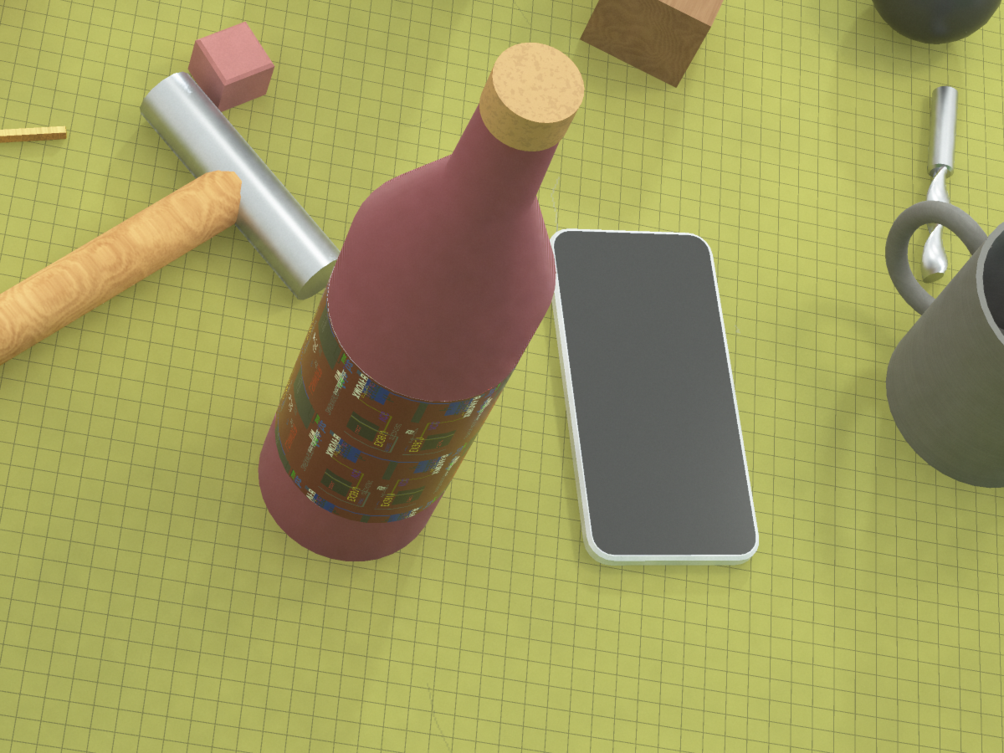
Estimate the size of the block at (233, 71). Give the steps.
True size ~ 3.4 cm
Edges: (210, 34), (251, 99)
Apparent size = sqrt((251 - 210)**2 + (99 - 34)**2) = 77 px
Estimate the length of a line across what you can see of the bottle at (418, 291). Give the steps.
True size ~ 7.4 cm
Edges: (341, 248), (524, 350)
Apparent size = sqrt((524 - 341)**2 + (350 - 248)**2) = 210 px
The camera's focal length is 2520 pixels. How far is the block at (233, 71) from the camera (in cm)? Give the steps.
Depth = focal length * true size / apparent size = 2520 * 3.4 / 77 = 111.3 cm
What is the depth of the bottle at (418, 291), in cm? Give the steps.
Depth = focal length * true size / apparent size = 2520 * 7.4 / 210 = 88.8 cm
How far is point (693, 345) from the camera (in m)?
1.116
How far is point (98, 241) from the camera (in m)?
1.047
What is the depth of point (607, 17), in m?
1.167
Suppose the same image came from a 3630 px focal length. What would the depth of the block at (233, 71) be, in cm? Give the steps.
Depth = focal length * true size / apparent size = 3630 * 3.4 / 77 = 160.3 cm
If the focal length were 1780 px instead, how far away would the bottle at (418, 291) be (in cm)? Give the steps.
Depth = focal length * true size / apparent size = 1780 * 7.4 / 210 = 62.7 cm
